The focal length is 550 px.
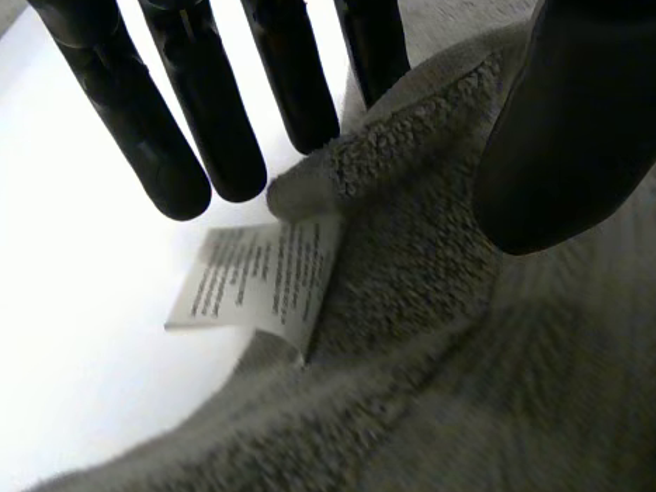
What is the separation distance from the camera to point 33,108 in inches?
16.11

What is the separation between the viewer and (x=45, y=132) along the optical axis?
36.9cm

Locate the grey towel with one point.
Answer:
(528,421)

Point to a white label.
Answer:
[254,281]

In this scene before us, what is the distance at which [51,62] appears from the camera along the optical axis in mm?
451

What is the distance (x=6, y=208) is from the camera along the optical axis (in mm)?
335
